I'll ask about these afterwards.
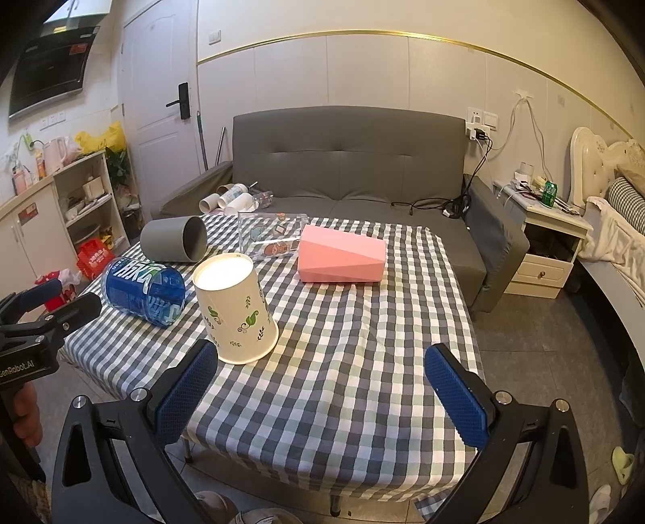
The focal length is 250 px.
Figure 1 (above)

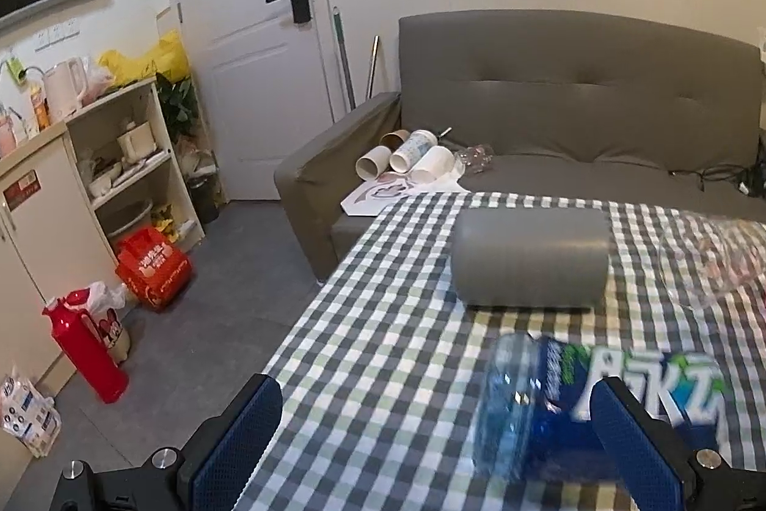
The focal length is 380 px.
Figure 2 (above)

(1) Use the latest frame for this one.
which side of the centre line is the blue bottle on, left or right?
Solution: right
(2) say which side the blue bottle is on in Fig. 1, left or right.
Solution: left
